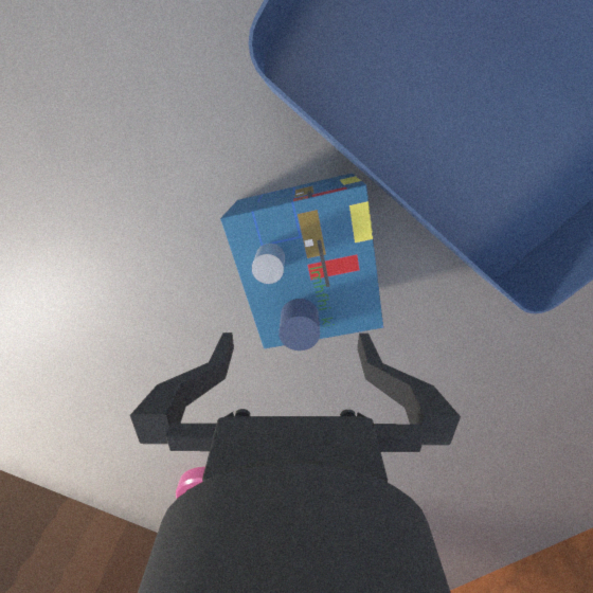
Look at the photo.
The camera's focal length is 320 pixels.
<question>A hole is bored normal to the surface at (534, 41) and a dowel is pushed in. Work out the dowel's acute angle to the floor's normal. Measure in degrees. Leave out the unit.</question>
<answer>0</answer>
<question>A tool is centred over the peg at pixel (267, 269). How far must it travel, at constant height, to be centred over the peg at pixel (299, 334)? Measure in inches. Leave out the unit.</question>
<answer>2</answer>
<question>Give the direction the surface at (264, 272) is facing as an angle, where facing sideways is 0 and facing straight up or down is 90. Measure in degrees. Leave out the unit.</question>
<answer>90</answer>
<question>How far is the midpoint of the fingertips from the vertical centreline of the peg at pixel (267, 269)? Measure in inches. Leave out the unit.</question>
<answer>1</answer>
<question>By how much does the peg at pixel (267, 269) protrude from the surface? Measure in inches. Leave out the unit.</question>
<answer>1</answer>
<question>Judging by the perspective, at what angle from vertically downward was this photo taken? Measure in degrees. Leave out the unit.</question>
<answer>27</answer>
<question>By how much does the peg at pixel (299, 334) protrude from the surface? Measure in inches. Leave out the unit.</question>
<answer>1</answer>
